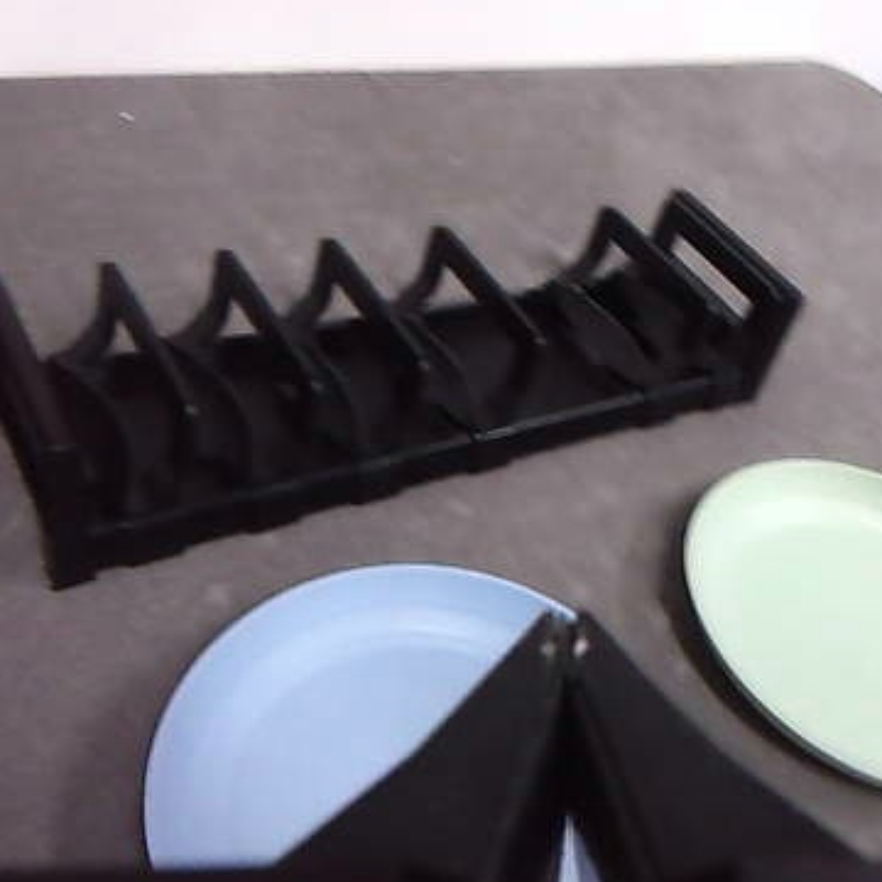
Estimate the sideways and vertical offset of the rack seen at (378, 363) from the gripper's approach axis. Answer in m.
It's 0.093 m left and 0.092 m down in the gripper's frame.
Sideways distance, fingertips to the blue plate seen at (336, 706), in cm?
Maybe 9.0 cm left.
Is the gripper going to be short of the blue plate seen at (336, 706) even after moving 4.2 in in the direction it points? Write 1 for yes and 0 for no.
1
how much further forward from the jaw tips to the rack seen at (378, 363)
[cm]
It's 41.2 cm.
